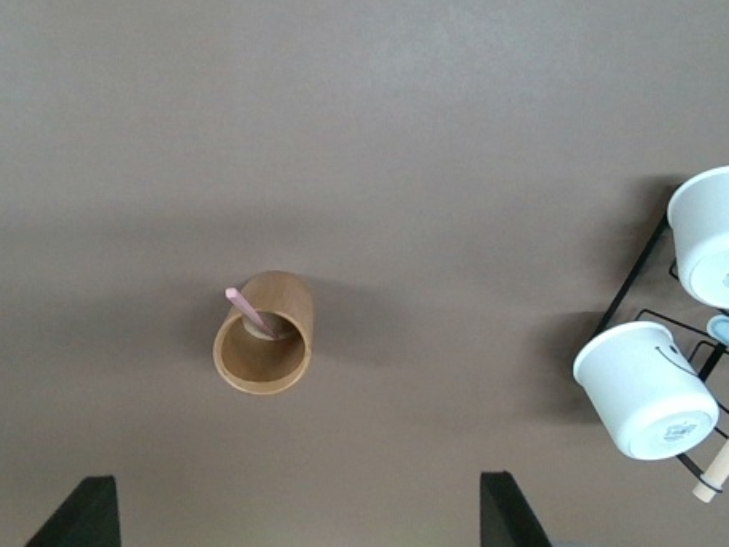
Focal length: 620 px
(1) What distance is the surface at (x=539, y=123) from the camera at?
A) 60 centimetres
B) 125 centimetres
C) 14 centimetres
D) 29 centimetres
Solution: A)
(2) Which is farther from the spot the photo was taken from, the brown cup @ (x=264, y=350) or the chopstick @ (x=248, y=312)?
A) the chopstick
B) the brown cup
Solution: B)
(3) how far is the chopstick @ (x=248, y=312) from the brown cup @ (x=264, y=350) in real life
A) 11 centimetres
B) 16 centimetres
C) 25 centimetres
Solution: A)
